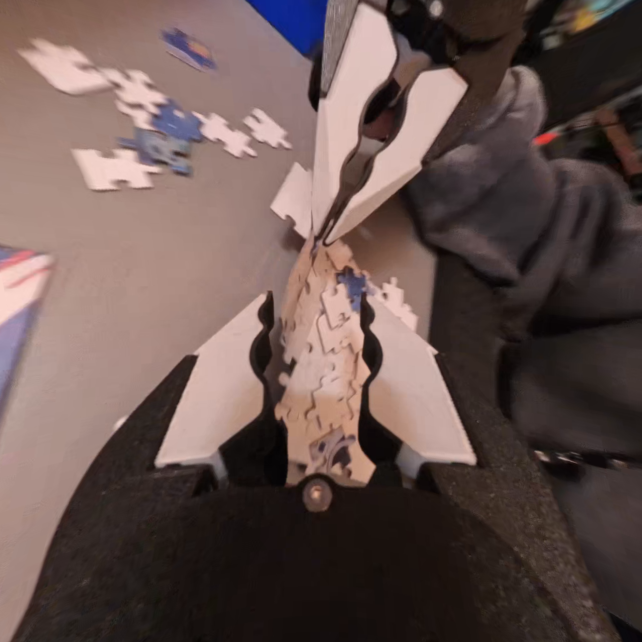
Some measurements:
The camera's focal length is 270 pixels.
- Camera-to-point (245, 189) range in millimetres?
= 217
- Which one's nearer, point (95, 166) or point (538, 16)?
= point (95, 166)
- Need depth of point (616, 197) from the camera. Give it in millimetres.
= 284
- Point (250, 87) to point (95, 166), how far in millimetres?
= 164
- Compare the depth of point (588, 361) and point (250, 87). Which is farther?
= point (588, 361)
